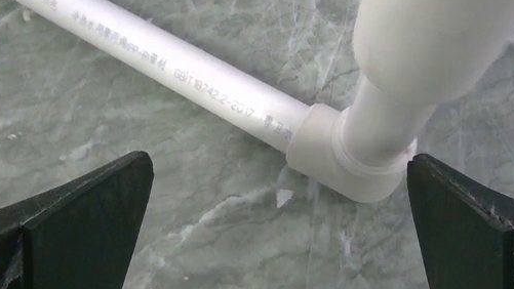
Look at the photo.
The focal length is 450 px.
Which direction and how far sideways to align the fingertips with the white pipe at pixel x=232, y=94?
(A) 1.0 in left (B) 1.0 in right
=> (A) 1.0 in left
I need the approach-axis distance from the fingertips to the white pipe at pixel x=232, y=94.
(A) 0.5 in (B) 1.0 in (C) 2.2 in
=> (C) 2.2 in
